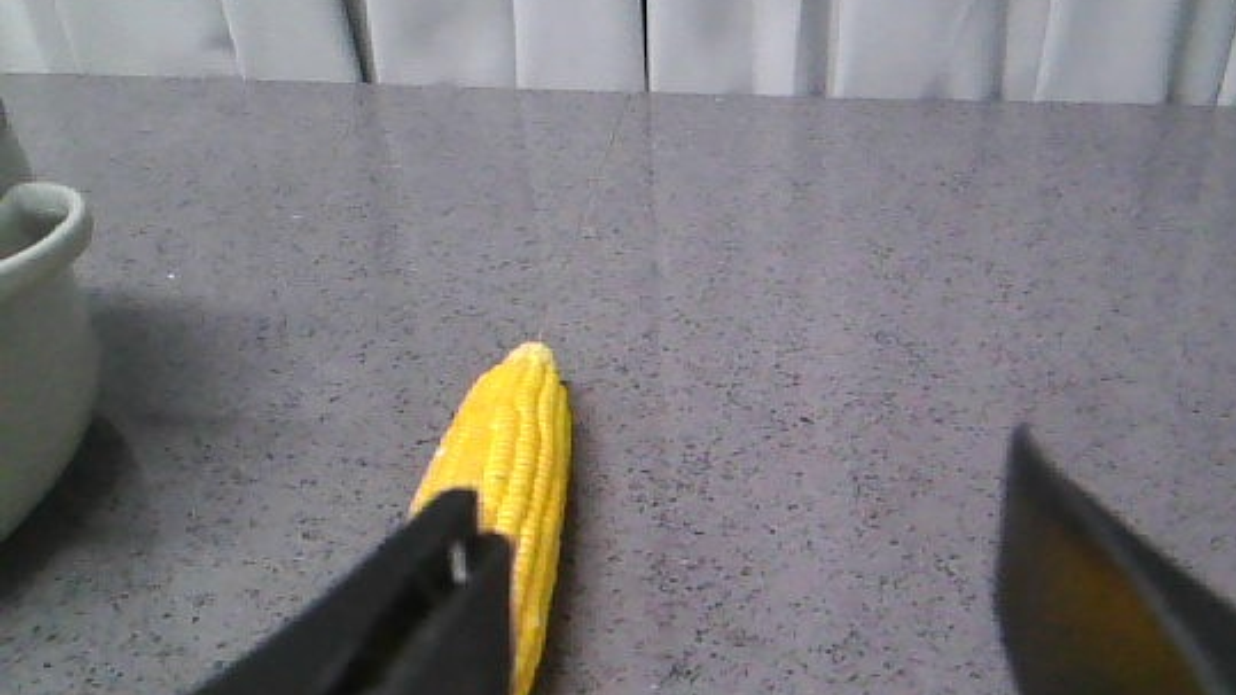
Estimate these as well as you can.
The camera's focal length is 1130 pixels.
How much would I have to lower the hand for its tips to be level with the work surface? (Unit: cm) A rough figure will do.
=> 21 cm
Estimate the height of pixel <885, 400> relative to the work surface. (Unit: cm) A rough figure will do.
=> 0 cm
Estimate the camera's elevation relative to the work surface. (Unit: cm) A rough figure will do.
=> 29 cm
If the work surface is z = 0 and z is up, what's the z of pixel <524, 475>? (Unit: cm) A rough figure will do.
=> 4 cm
